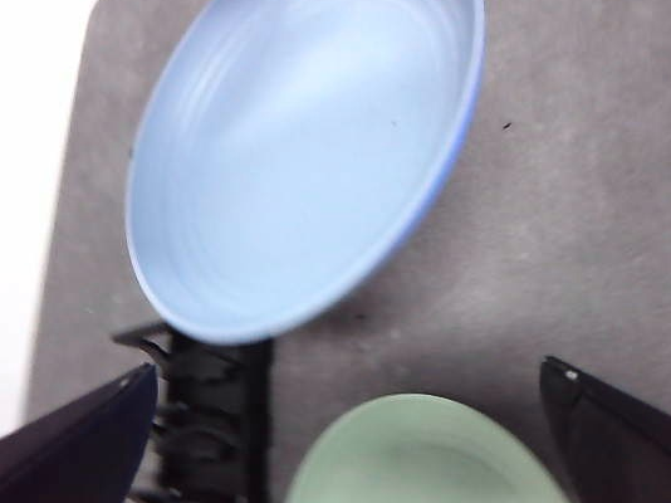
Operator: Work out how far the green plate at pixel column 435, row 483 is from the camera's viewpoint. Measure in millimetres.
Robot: From where the picture was taken, the green plate at pixel column 435, row 483 is about 330 mm away.
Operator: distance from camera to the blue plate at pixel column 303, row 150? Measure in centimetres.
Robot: The range from the camera to the blue plate at pixel column 303, row 150 is 29.0 cm.
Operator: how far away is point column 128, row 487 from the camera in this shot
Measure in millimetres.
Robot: Seen from the camera, point column 128, row 487 lies at a depth of 118 mm.
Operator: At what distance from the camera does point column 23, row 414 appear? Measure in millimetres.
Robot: The camera sees point column 23, row 414 at a depth of 702 mm.
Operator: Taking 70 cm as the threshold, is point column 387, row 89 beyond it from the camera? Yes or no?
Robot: no
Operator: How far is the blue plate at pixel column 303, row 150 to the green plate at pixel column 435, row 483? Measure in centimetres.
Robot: From the blue plate at pixel column 303, row 150 to the green plate at pixel column 435, row 483 it is 20.5 cm.
